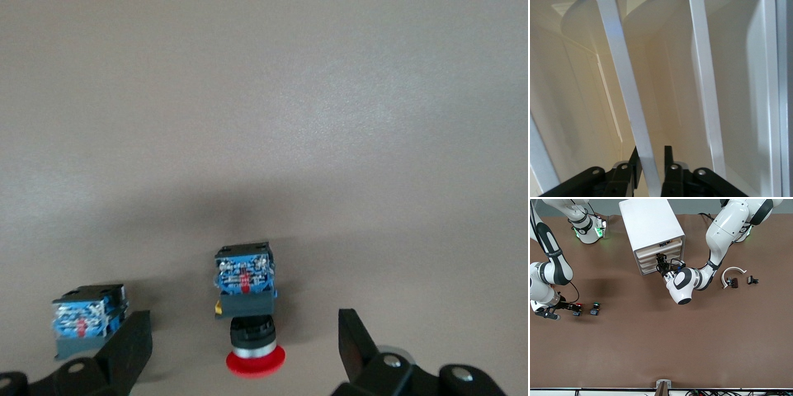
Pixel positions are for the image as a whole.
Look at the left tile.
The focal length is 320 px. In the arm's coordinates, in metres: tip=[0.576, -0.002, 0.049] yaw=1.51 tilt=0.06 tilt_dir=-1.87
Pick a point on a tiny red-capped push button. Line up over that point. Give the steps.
Tiny red-capped push button: pixel (247, 309)
Where the gripper would land: (250, 290)
Offset right in the image: about -0.002 m
Offset up in the image: about -0.011 m
Image right, in the arm's axes = (cos(yaw), sin(yaw)) = (cos(1.51), sin(1.51)) = (0.061, 0.998)
Image up, in the arm's axes = (-sin(yaw), cos(yaw)) = (-0.998, 0.061)
Move = offset right * image right + offset up * image up = -0.002 * (0.061, 0.998) + (-0.011) * (-0.998, 0.061) = (0.011, -0.003) m
Target = tip + move = (0.576, -0.002) + (0.011, -0.003) = (0.587, -0.005) m
Length of the move = sqrt(0.011^2 + (-0.003)^2) = 0.011 m
Already lined up (within 0.02 m)? 0.011 < 0.02, so yes
